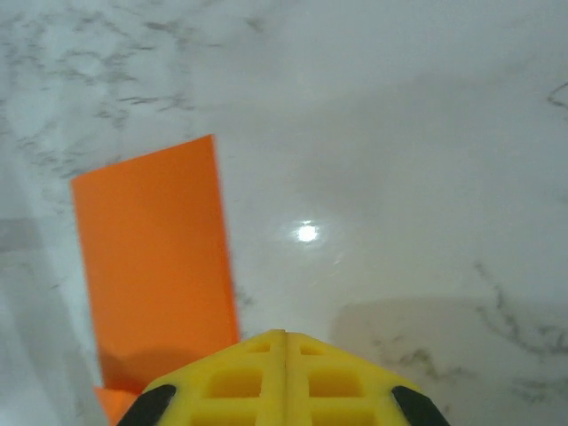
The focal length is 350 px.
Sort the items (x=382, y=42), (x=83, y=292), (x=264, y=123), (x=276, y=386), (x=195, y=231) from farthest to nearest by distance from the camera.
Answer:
1. (x=83, y=292)
2. (x=195, y=231)
3. (x=264, y=123)
4. (x=382, y=42)
5. (x=276, y=386)

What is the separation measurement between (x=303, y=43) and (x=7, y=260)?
26.2 centimetres

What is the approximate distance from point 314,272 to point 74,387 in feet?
0.596

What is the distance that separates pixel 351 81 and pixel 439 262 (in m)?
0.051

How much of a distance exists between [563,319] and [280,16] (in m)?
0.103

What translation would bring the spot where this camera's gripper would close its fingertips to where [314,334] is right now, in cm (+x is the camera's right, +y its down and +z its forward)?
(0.9, -0.1, 1.0)

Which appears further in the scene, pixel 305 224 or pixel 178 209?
pixel 178 209

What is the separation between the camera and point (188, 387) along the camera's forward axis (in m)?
0.064

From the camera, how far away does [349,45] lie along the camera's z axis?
0.091 meters

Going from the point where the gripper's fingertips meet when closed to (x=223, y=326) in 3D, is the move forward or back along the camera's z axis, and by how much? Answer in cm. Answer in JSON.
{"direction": "forward", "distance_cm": 3.2}

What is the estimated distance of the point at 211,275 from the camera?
127 millimetres

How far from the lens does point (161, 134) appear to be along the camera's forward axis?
0.452 feet

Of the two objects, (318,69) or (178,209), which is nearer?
(318,69)

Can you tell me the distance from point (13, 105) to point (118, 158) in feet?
0.408

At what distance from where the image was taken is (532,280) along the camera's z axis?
0.072 metres

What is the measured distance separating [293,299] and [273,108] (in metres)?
0.058

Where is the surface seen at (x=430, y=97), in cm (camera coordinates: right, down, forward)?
(3.4, -2.8, 8.1)

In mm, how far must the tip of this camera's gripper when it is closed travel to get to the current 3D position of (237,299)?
33

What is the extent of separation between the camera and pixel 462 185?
3.08 inches

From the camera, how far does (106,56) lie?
156 mm

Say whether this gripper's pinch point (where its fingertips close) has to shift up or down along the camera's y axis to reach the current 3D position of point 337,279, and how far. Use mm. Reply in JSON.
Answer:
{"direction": "up", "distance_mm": 18}

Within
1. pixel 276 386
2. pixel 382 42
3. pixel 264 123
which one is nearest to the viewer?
pixel 276 386

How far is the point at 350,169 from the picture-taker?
0.094m

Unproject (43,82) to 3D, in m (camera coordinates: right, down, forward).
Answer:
(-0.135, -0.075, 0.194)

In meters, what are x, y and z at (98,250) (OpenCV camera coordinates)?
(-0.091, 0.017, 0.171)

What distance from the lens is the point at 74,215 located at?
0.184 meters

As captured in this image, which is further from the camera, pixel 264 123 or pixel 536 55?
pixel 264 123
